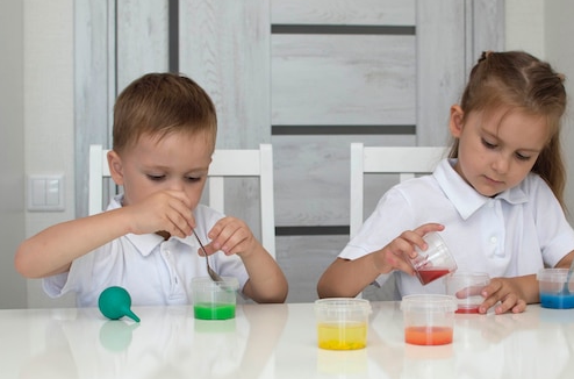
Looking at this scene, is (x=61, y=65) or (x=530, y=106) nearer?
(x=530, y=106)

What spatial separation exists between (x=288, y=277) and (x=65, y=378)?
5.76ft

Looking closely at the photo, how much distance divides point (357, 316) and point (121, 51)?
1764 mm

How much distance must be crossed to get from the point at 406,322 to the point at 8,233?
156 centimetres

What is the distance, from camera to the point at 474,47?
8.58 ft

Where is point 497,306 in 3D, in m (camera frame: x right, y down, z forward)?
(0.35, 0.19, 1.27)

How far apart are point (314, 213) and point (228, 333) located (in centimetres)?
149

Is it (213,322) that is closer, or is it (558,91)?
(213,322)

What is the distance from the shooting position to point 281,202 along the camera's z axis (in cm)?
256

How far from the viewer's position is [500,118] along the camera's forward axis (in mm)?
1564

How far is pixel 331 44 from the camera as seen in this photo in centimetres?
259

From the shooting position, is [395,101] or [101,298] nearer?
[101,298]

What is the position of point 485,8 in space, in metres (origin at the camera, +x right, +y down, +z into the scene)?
(0.67, -0.61, 2.62)

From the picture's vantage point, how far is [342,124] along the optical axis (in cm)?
260

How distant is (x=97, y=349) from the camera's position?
98 centimetres

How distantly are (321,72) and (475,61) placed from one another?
1.73 ft

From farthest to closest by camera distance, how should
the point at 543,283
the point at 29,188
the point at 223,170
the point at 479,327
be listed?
the point at 29,188
the point at 223,170
the point at 543,283
the point at 479,327

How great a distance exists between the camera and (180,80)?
165 centimetres

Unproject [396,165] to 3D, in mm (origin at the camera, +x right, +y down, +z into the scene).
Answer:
(255, -55, 1794)

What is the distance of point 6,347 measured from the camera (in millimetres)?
1007

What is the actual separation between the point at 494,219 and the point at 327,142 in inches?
38.9

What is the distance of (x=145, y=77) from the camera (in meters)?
1.67

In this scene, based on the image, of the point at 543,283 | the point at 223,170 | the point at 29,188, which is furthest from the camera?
the point at 29,188
